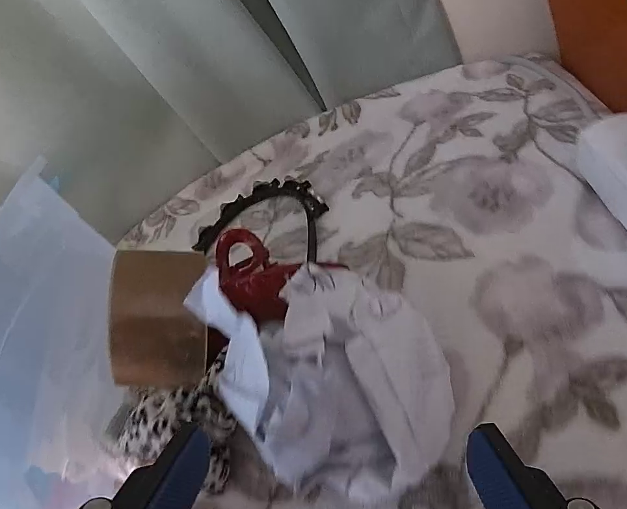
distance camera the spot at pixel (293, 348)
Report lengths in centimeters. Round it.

13 cm or so.

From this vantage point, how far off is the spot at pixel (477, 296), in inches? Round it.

7 in, roughly.

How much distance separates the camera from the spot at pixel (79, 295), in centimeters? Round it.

It's roughly 27 cm from the lens.

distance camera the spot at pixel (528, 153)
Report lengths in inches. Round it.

The camera is 9 in from the spot at pixel (528, 153).

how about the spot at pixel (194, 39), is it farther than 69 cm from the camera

No

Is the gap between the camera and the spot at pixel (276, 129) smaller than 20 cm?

No

